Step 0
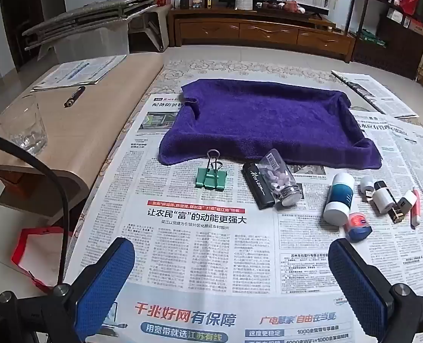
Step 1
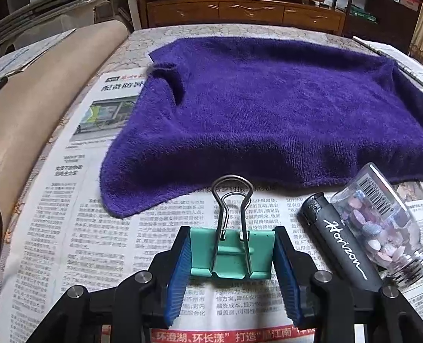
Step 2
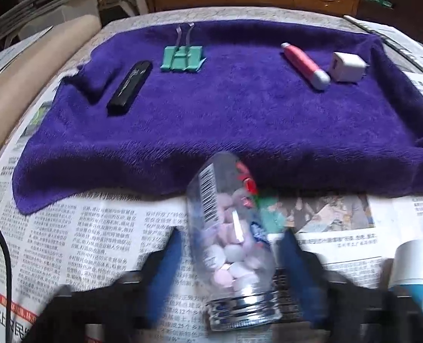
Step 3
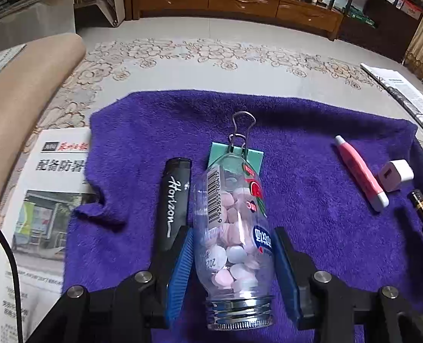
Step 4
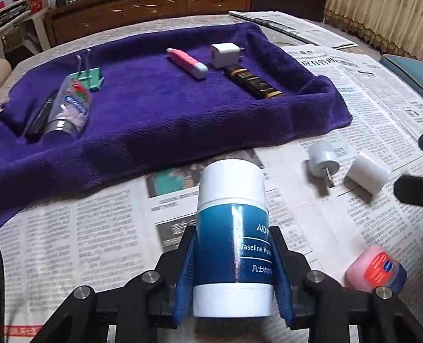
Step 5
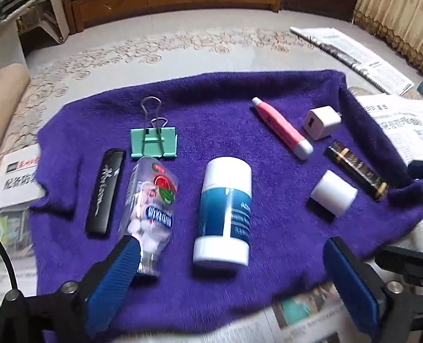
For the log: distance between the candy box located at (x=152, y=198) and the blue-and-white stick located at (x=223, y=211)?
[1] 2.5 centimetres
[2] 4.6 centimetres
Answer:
[2]
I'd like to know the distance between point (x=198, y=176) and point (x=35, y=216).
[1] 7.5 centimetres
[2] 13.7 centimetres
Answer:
[2]
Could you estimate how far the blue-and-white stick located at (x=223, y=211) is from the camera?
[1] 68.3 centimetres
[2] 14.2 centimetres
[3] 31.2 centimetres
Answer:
[2]
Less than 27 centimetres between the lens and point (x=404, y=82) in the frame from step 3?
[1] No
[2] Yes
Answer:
[1]
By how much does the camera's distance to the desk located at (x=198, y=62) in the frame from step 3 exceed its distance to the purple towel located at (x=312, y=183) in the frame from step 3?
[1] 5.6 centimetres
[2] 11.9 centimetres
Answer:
[2]
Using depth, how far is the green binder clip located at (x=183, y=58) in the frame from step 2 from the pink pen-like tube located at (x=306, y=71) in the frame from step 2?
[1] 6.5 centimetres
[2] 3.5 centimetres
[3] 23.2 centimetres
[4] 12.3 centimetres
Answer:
[4]
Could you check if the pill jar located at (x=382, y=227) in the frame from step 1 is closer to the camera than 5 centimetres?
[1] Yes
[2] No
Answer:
[2]
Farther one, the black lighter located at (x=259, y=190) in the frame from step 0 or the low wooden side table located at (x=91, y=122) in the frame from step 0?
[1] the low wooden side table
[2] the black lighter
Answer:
[1]
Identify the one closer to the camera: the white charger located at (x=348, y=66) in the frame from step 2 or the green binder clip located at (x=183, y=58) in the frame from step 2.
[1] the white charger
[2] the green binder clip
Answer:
[1]
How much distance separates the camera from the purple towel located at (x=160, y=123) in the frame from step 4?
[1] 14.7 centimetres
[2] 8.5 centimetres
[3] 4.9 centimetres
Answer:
[1]
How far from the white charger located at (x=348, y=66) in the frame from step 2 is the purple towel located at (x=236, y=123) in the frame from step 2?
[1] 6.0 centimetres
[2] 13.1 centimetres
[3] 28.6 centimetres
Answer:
[2]
